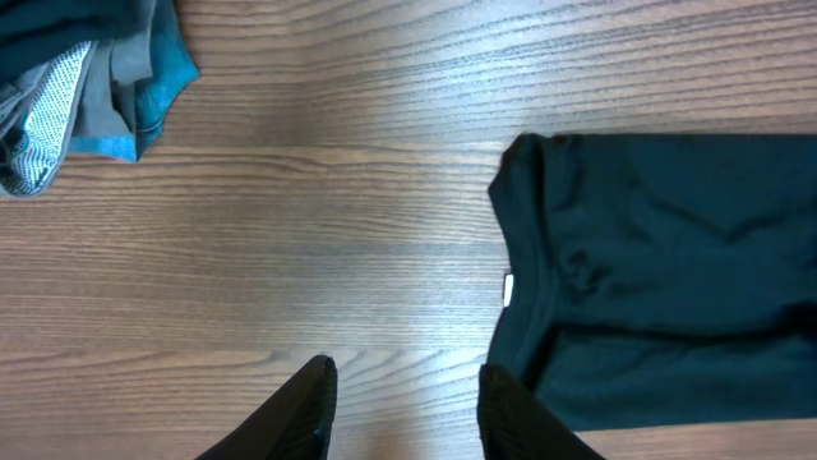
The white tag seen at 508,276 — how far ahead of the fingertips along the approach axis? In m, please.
about 0.197m
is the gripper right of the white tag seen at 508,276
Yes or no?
no
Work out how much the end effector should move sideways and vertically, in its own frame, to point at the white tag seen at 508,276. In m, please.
right: 0.075m; down: 0.098m
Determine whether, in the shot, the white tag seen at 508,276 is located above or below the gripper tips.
above
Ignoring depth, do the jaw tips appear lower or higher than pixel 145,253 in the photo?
lower
